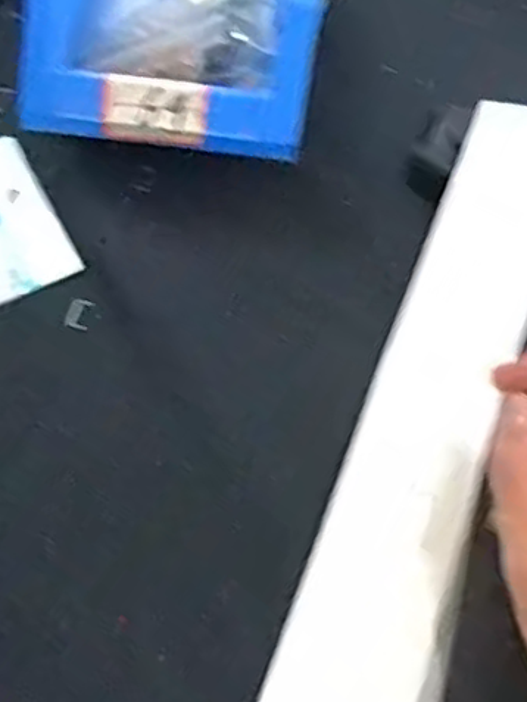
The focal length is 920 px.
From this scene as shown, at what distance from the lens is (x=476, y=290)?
1.303 ft

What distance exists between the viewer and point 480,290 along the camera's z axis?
39.8 cm

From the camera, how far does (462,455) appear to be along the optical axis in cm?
37.2

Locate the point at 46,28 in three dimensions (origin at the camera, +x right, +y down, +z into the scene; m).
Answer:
(-0.095, -0.142, 0.383)

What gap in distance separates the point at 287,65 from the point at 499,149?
10.3cm

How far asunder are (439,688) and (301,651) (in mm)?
48

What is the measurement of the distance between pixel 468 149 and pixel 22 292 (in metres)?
0.21

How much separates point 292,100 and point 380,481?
16.7 centimetres

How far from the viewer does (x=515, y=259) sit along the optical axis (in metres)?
0.40

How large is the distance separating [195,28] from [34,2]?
0.236ft

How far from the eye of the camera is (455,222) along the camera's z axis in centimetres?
40.4

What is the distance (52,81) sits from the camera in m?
0.39

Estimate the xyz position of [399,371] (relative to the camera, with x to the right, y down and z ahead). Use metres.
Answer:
(0.054, 0.007, 0.385)

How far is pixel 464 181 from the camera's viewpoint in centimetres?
41.2

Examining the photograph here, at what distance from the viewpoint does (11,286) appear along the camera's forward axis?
1.261 feet

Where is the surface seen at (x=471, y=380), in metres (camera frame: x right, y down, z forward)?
(0.083, 0.010, 0.386)

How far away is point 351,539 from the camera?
35.4 centimetres
